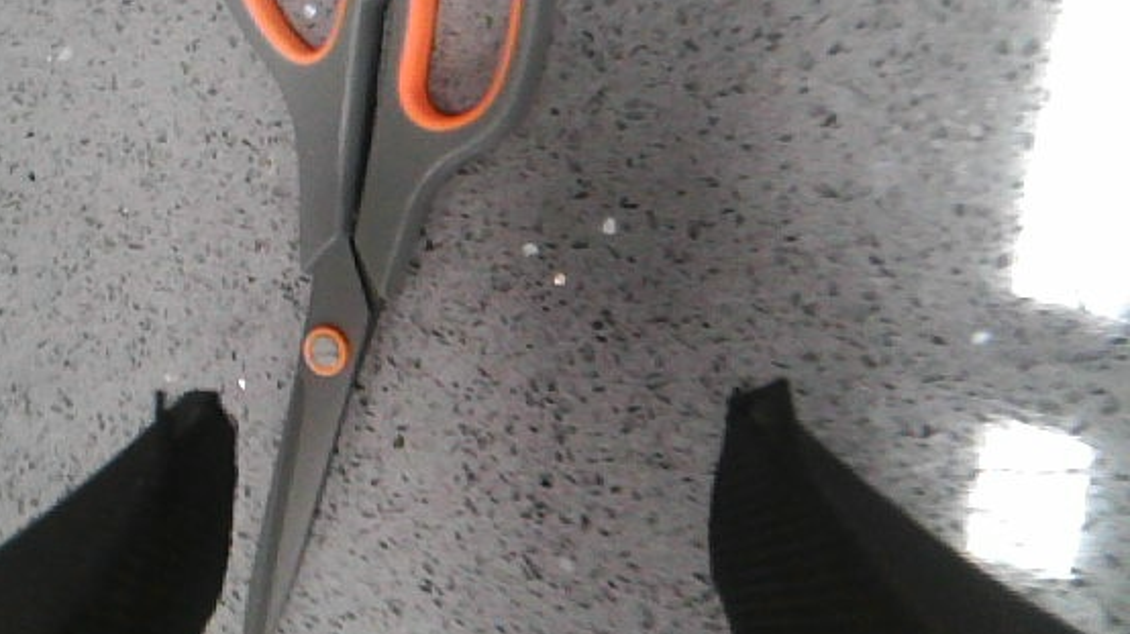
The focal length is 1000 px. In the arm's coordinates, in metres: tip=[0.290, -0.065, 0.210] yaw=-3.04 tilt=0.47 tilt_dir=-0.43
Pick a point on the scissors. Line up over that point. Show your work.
Scissors: pixel (380, 143)
Going straight down, the gripper lands at: (654, 297)
Error right in the image ≈ -0.057 m
Error up in the image ≈ 0.029 m
Image right, in the arm's axes = (cos(yaw), sin(yaw)) = (cos(-3.04), sin(-3.04)) = (-0.995, -0.101)
Image up, in the arm's axes = (-sin(yaw), cos(yaw)) = (0.101, -0.995)
Move = error right × image right + error up × image up = -0.057 × (-0.995, -0.101) + 0.029 × (0.101, -0.995) = (0.060, -0.023) m
New position = tip + move = (0.290, -0.065) + (0.060, -0.023) = (0.350, -0.088) m
Distance to move = √(0.060² + (-0.023)²) = 0.064 m
Lined up before moving (within 0.02 m)? 0.064 ≥ 0.02, so no
